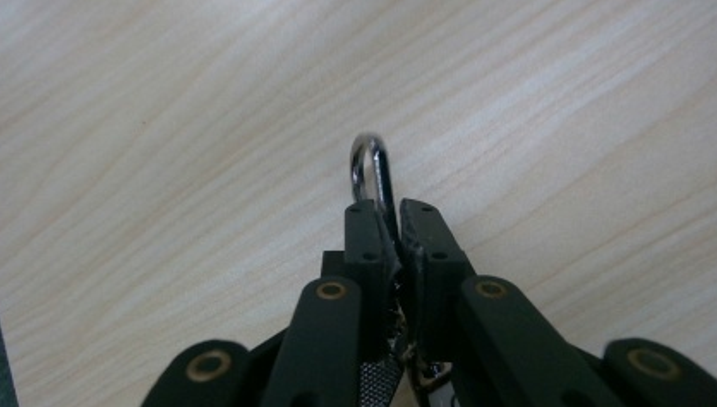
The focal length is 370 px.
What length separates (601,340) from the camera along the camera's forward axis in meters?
0.110

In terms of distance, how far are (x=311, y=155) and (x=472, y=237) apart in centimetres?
6.6

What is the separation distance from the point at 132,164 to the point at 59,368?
8.9 cm

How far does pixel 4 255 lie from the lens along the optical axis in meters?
0.169

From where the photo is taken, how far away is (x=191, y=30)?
0.169 metres

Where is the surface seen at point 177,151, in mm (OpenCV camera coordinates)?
(-77, -22, 158)

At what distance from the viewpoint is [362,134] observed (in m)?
0.139

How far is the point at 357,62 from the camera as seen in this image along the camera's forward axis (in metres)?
0.146

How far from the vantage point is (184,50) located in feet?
0.550

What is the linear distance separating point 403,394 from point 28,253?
0.580ft

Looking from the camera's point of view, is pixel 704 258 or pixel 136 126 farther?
pixel 136 126

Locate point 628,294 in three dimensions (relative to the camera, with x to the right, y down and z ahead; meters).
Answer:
(0.081, 0.027, 0.111)

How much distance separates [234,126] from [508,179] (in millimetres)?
108

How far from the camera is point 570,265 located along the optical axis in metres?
0.116

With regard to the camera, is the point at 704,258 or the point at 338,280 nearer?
the point at 338,280

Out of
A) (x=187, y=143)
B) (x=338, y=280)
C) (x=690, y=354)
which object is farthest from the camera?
(x=187, y=143)

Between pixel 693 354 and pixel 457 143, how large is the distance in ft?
0.301

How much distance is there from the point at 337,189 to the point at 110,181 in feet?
0.343

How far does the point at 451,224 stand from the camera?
0.126 meters

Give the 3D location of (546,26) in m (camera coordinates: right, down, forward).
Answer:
(0.067, -0.063, 0.132)

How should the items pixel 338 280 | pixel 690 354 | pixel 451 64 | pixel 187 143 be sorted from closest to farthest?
pixel 338 280
pixel 690 354
pixel 451 64
pixel 187 143

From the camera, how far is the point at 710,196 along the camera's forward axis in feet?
0.364
